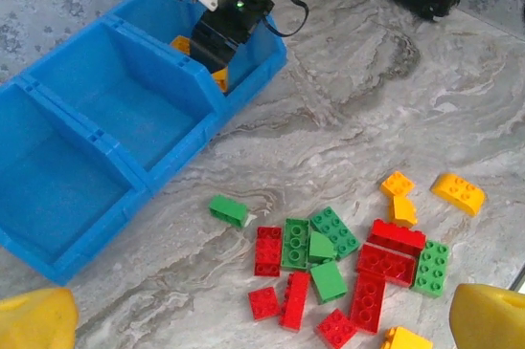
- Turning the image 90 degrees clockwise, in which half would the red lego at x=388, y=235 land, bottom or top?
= bottom
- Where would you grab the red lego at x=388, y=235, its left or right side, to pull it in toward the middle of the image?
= left
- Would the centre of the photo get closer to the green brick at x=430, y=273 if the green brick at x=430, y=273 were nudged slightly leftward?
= yes
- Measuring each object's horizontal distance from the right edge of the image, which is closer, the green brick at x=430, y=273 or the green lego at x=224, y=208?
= the green brick
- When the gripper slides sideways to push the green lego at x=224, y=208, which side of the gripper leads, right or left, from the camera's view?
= left
